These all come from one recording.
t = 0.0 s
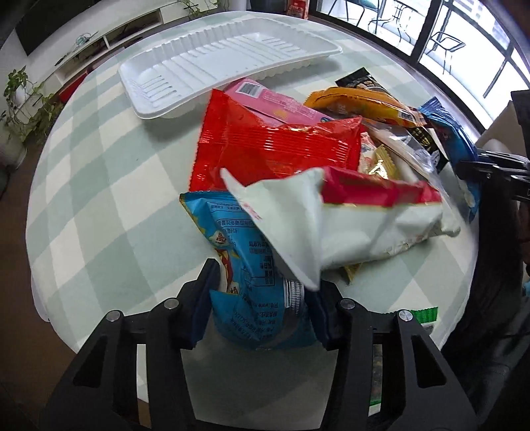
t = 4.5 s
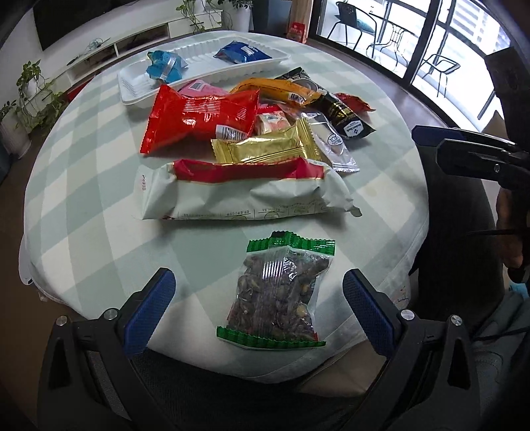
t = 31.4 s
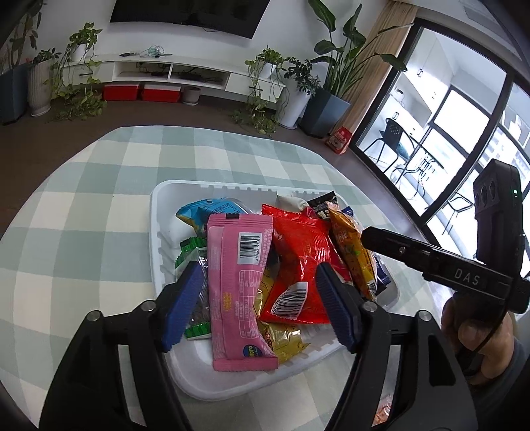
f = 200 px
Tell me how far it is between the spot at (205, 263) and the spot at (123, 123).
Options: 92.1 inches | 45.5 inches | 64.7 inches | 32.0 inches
64.7 inches
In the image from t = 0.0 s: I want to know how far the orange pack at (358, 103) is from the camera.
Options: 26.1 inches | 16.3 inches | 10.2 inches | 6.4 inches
6.4 inches
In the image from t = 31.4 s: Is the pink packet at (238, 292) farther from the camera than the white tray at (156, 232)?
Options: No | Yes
No
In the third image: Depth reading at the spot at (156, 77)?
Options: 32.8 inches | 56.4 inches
56.4 inches
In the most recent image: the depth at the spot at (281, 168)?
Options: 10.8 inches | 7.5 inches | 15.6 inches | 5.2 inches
15.6 inches
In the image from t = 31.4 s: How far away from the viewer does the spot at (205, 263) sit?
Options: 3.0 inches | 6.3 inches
6.3 inches
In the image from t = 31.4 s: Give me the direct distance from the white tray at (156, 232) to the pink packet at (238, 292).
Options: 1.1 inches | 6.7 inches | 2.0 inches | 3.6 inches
3.6 inches
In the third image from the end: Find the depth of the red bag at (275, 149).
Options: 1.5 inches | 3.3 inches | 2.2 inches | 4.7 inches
4.7 inches
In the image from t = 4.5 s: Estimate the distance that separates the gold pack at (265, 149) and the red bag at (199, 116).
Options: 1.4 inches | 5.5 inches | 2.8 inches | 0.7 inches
2.8 inches
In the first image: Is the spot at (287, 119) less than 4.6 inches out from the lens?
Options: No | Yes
No
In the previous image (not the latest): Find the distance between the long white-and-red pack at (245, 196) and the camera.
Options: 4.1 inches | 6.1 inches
6.1 inches
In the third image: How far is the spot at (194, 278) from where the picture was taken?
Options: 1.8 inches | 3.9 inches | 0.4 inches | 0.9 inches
3.9 inches
